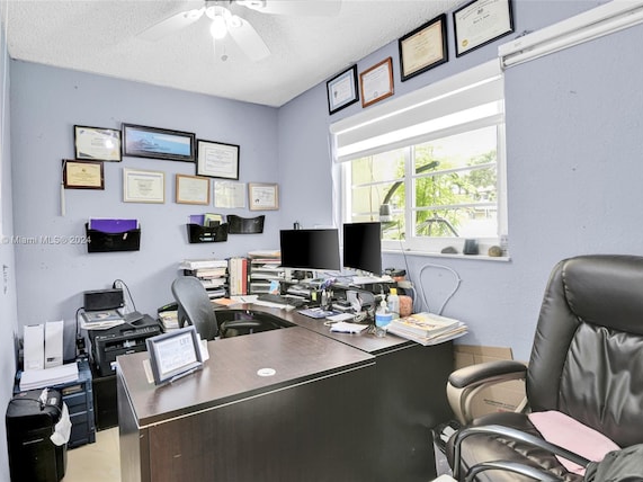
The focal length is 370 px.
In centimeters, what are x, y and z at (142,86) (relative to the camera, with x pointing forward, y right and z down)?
(303, -151, -130)

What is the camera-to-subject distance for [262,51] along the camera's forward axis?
215cm

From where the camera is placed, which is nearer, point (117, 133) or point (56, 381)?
point (56, 381)

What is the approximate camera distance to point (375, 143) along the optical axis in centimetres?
271

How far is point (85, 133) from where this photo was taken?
9.13 feet

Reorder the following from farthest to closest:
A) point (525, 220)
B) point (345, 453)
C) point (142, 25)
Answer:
point (142, 25)
point (525, 220)
point (345, 453)

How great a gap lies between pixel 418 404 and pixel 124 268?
2.46m

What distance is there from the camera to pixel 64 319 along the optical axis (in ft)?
9.01

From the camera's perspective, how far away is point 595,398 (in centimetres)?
135

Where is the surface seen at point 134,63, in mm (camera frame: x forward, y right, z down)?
(2673, -1392, -1317)

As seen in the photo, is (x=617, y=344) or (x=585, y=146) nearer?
(x=617, y=344)

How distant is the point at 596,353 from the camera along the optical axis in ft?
4.55

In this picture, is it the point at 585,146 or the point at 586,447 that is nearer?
the point at 586,447

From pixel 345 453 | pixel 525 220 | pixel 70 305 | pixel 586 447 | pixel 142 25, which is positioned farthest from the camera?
pixel 70 305

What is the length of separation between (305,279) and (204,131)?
1698 mm

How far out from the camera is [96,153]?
2828 millimetres

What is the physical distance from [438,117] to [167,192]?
2262 millimetres

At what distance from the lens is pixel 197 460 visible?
1.20 m

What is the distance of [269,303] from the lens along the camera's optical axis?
270 cm

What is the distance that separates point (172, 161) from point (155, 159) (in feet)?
0.46

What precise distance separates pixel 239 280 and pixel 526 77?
2480mm

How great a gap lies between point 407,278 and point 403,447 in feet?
3.26

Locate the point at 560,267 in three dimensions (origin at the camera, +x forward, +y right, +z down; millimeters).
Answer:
(1496, 945, 105)
